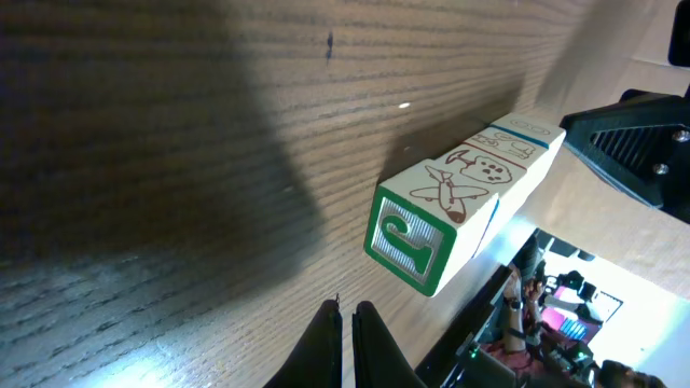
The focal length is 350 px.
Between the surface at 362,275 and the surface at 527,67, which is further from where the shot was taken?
The surface at 527,67.
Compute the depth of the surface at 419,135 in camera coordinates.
120 millimeters.
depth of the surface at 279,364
119 millimeters.
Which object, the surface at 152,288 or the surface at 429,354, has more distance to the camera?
The surface at 429,354.
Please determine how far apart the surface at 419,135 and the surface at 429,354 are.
356 millimeters.
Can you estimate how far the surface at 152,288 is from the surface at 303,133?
42 millimeters.
